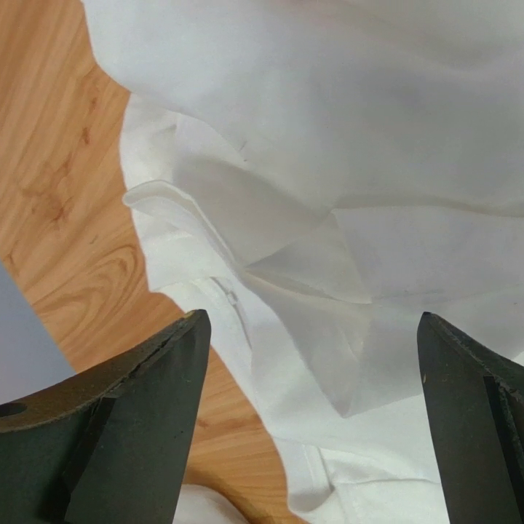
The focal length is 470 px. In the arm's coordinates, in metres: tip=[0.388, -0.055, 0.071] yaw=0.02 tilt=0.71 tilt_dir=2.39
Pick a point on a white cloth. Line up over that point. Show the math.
White cloth: at (485, 162)
Where the gripper would land: (365, 285)
Error right in the picture ≈ 0.035 m
Error up in the picture ≈ 0.047 m
Picture right, in the arm's axes = (cos(yaw), sin(yaw)) = (cos(0.02), sin(0.02)) = (1.000, 0.020)
Picture up, in the arm's axes = (-sin(yaw), cos(yaw)) = (-0.020, 1.000)
Move = error right × picture right + error up × picture up = 0.035 × (1.000, 0.020) + 0.047 × (-0.020, 1.000) = (0.034, 0.048) m
New position = tip + move = (0.388, -0.055) + (0.034, 0.048) = (0.422, -0.007) m
Length of the move = √(0.034² + 0.048²) = 0.059 m
Lined up to begin with (within 0.02 m)? 0.059 ≥ 0.02, so no
